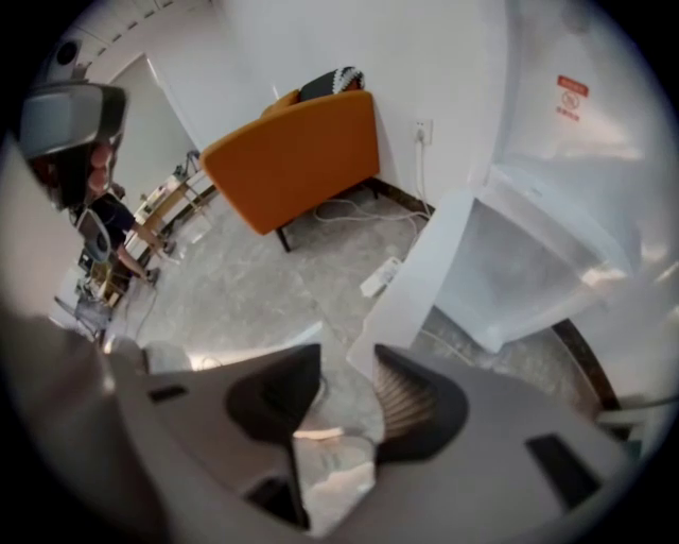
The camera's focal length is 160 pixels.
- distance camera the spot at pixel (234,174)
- 428 millimetres
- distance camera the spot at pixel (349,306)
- 556 millimetres
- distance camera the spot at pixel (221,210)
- 1377 millimetres
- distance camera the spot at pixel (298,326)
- 552 millimetres
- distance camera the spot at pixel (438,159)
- 444 millimetres
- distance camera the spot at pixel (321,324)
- 539 millimetres
